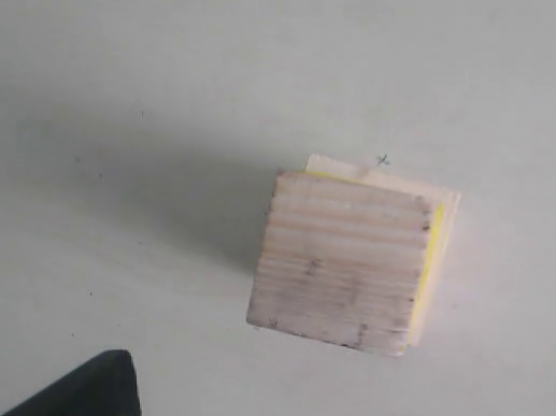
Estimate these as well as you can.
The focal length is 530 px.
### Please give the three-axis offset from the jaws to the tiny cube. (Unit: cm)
0.4 right / 1.7 up / 5.0 forward

